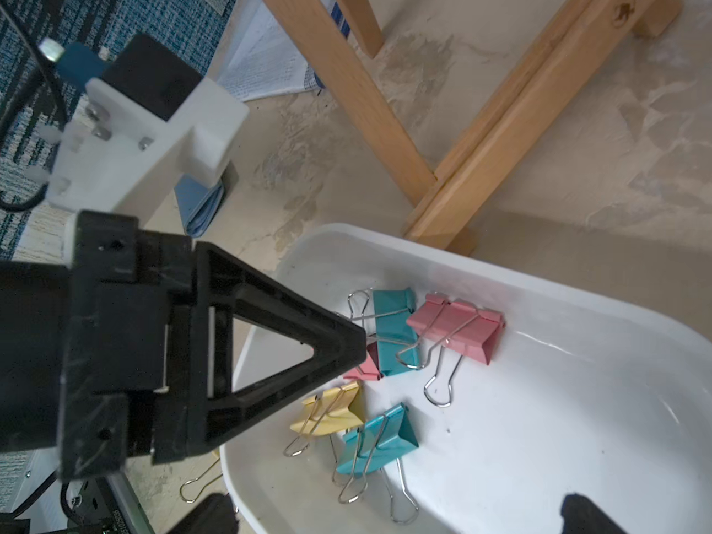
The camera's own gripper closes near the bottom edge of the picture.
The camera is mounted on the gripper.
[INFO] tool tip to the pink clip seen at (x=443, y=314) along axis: 14 cm
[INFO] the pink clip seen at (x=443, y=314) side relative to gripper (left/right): right
